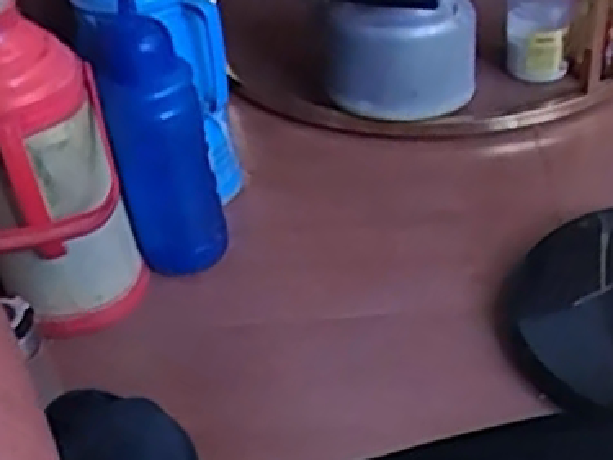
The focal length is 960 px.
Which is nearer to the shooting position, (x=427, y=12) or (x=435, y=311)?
(x=435, y=311)

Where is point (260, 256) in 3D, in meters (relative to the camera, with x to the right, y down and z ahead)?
(-0.057, 0.034, 1.229)

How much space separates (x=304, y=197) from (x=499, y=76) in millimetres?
418

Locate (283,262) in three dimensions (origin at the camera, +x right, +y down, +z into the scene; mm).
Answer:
(-27, 41, 1212)

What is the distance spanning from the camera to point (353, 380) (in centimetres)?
110.3

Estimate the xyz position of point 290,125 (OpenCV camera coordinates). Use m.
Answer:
(-0.022, -0.151, 1.423)

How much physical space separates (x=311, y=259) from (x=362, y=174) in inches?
6.45

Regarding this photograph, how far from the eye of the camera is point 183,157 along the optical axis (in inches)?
43.85

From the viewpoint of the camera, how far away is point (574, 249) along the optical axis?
1160 millimetres

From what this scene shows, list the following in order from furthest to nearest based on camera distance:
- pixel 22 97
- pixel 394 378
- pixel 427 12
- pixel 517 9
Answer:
pixel 517 9, pixel 427 12, pixel 394 378, pixel 22 97

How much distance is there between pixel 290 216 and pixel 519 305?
1.061 feet

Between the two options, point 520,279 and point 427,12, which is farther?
point 427,12

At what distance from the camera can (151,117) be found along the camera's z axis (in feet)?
3.479

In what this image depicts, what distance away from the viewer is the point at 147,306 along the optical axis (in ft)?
3.897

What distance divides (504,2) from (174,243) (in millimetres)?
611

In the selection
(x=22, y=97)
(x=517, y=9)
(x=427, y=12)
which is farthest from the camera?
(x=517, y=9)

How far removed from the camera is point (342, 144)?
4.513 feet

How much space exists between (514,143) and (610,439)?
105.9cm

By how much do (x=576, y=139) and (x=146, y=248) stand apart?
0.607 metres

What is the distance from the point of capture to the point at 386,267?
116.8cm

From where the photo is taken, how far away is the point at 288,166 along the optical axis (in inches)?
53.12

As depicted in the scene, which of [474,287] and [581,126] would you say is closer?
[474,287]

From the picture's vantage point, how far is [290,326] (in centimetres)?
114.3
